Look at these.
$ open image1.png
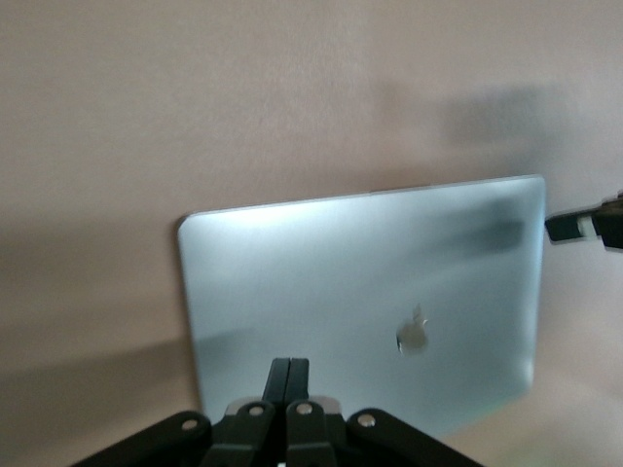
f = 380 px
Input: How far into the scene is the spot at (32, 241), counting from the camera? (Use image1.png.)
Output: 17.2 cm
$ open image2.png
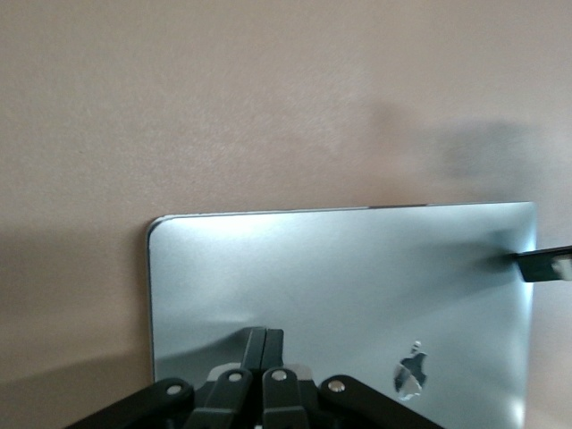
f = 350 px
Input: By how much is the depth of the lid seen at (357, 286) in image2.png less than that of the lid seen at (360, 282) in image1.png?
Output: 6.0 cm
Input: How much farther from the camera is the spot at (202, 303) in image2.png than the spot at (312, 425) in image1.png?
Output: 4.8 cm
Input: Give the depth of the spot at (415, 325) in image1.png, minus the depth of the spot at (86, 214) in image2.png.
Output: 14.8 cm
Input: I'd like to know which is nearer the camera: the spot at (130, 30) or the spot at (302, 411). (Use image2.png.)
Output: the spot at (302, 411)
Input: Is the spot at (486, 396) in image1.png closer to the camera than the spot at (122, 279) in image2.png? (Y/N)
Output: N
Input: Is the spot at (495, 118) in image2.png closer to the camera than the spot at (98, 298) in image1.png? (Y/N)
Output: N
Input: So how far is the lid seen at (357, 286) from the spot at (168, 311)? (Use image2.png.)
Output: 10.2 cm
